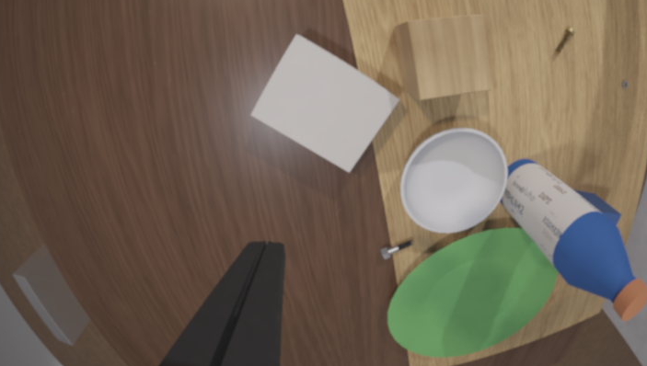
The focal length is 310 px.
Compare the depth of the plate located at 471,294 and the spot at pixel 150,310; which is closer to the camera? The plate located at 471,294 is nearer.
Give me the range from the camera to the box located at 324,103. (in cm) About 25.5 centimetres.
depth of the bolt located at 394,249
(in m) About 0.339 metres.
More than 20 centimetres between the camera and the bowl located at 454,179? yes
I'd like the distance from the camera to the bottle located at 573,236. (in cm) Around 17.8 centimetres.
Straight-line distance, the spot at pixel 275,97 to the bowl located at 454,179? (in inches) 7.8 inches or so.
